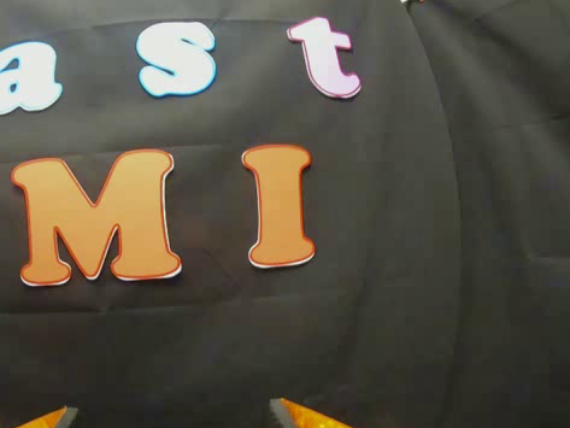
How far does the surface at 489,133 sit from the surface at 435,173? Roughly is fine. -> I get 9 in.
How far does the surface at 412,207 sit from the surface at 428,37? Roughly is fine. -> I get 27 in.
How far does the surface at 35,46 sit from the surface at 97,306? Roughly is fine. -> I get 32 in.
